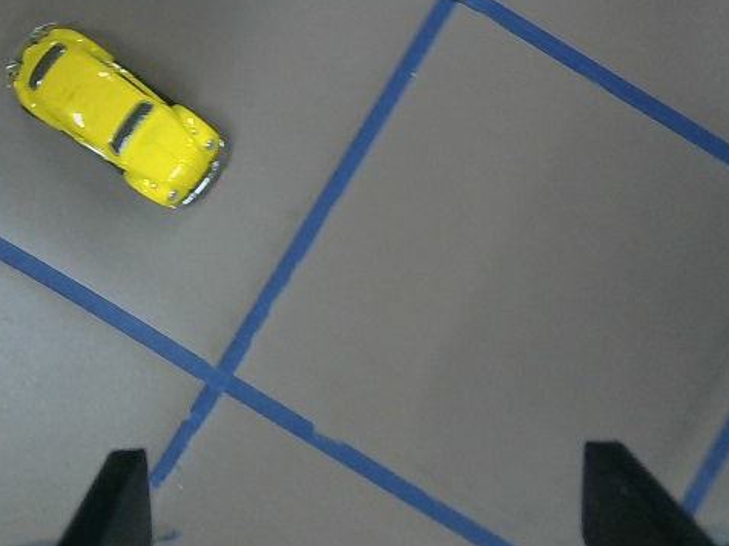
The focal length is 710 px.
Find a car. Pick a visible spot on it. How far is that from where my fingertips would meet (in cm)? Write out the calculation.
Where the fingertips would meet: at (362, 465), depth ≈ 16.0 cm
Car: at (68, 82), depth ≈ 34.0 cm
Forward = object depth - fingertip depth = 34.0 - 16.0 = 18.0 cm
Right of the fingertips ≈ -12.9 cm
Down from the fingertips ≈ -11.6 cm
Total distance = √(forward² + right² + down²) = √(18.0² + (-12.9)² + (-11.6)²) = 25.0 cm
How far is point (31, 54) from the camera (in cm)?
35.3
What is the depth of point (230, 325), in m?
0.371
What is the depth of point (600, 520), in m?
0.137
